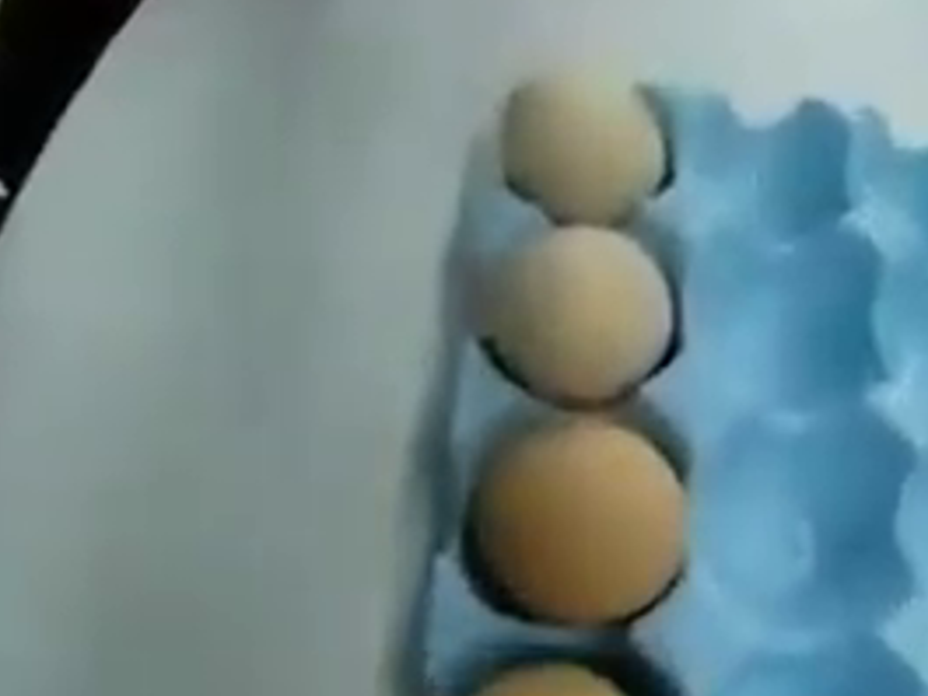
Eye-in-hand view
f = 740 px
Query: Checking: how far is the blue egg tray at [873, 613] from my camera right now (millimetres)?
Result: That's 129 millimetres.
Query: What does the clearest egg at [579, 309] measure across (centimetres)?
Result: I'd put it at 4 centimetres.
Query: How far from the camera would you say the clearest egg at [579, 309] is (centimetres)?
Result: It's 14 centimetres away.
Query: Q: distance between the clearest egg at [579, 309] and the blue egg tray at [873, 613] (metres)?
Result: 0.08 metres
